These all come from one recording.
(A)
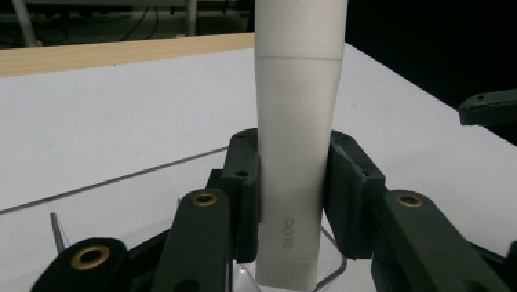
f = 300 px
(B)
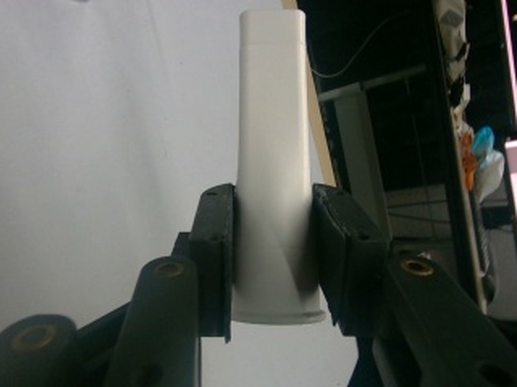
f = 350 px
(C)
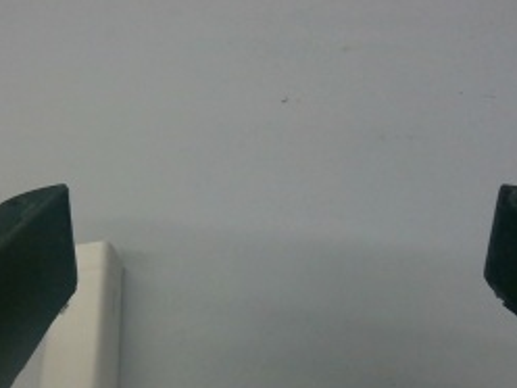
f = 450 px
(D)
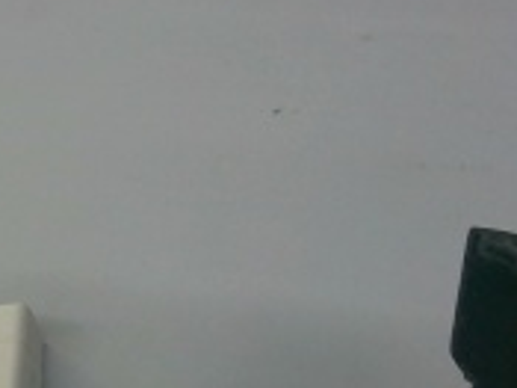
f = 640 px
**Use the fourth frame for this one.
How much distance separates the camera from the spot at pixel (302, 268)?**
Around 0.189 m

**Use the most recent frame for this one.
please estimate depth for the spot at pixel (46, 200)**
Around 0.206 m

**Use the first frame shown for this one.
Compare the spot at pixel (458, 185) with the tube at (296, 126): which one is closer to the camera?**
The tube at (296, 126)

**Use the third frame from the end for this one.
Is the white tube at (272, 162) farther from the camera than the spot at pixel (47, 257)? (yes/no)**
No

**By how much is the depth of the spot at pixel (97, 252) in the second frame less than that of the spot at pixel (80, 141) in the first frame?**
0.069 m

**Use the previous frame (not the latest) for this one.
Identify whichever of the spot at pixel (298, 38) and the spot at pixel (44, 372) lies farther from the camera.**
The spot at pixel (298, 38)

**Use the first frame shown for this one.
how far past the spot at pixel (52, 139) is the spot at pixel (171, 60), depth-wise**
Around 0.125 m

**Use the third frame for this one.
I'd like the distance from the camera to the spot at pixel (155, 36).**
Around 0.275 m

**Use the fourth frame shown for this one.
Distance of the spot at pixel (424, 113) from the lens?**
Around 0.230 m

